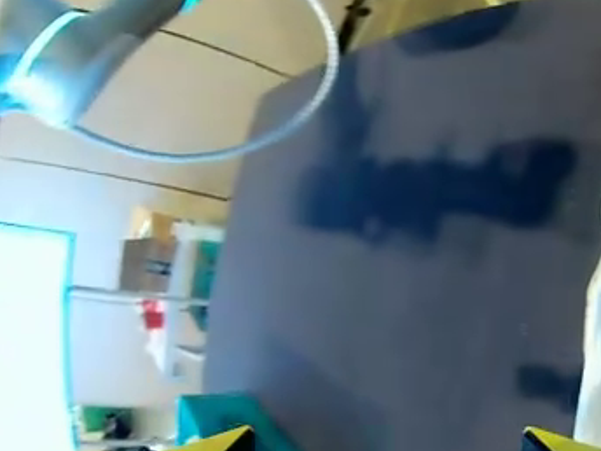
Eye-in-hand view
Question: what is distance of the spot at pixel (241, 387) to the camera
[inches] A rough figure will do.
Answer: about 27 inches

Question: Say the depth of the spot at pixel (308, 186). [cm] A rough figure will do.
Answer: about 60 centimeters

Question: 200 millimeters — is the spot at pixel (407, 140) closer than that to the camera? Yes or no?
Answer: no

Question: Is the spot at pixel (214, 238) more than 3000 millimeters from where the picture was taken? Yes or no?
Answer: no

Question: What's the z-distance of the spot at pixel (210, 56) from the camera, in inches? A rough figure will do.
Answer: about 75 inches

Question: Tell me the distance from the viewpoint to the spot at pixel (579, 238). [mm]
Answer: about 223 millimeters

